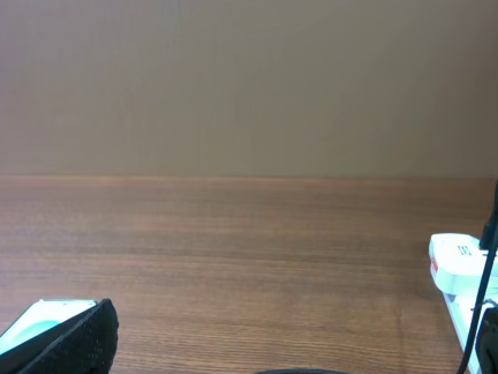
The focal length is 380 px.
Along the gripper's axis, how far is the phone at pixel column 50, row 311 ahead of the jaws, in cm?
20 centimetres
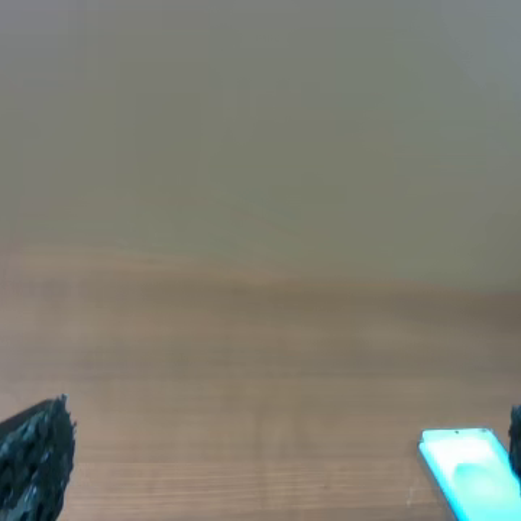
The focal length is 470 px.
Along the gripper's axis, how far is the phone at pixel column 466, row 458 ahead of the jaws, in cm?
19 centimetres
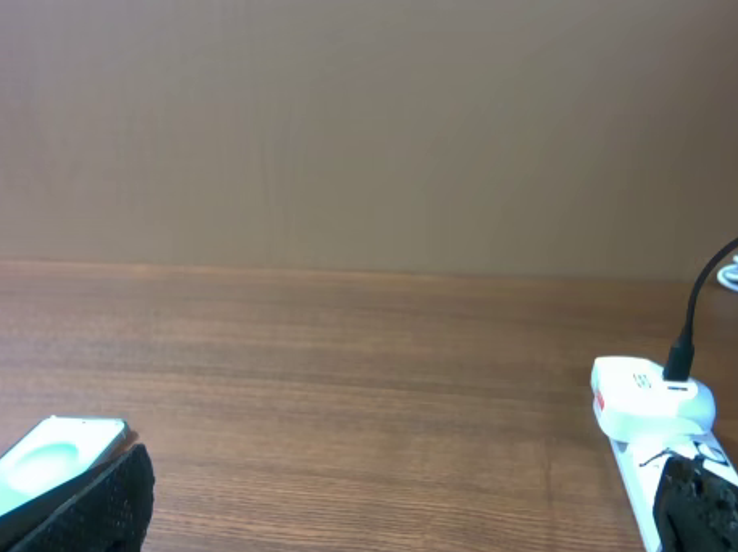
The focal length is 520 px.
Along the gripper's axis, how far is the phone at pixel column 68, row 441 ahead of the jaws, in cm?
21 centimetres
